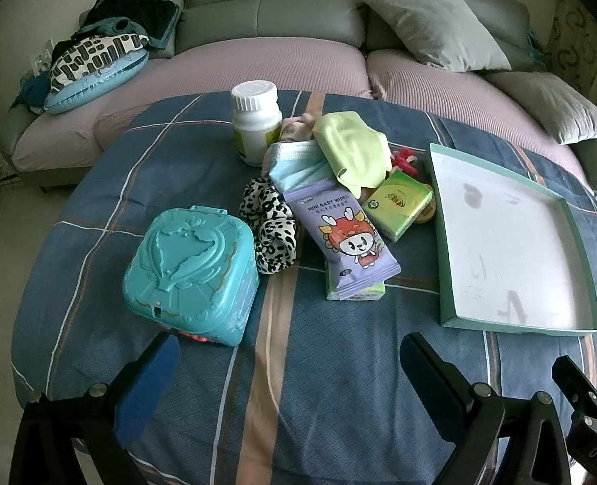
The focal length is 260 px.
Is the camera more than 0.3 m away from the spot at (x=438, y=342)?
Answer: no
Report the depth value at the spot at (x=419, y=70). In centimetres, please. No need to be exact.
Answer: Estimated at 54 cm.
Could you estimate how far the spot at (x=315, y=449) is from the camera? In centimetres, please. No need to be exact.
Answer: I'd estimate 14 cm.
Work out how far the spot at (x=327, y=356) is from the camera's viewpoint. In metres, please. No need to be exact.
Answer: I'd say 0.19 m.
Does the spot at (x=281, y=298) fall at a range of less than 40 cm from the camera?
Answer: yes
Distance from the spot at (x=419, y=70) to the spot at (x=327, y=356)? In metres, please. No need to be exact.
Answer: Estimated: 0.73 m.
